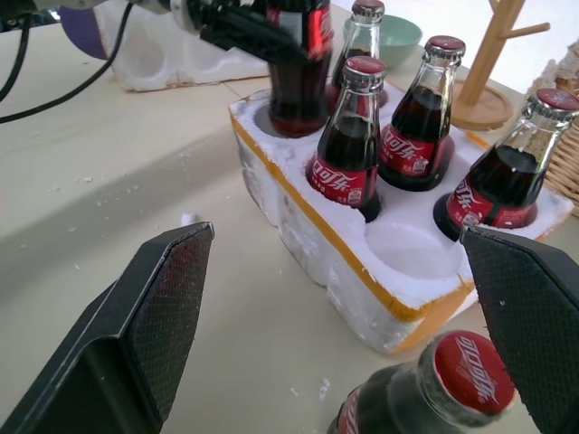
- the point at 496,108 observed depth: 0.54 m
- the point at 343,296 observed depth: 0.27 m
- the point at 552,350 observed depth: 0.06 m
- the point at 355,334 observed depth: 0.29 m
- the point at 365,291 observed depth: 0.24 m
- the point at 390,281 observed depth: 0.21 m
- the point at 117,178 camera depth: 0.41 m
